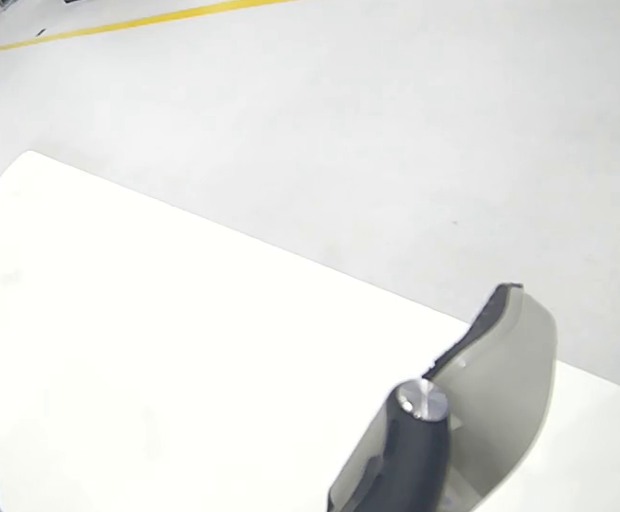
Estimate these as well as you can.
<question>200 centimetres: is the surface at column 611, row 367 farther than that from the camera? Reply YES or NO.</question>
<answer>NO</answer>
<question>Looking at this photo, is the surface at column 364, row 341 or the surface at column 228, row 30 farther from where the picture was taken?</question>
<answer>the surface at column 228, row 30</answer>
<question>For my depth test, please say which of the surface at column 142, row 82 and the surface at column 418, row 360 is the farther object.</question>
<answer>the surface at column 142, row 82</answer>
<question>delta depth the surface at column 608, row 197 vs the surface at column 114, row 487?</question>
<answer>72.6 centimetres</answer>
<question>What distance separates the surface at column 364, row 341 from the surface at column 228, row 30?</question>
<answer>216.5 centimetres</answer>
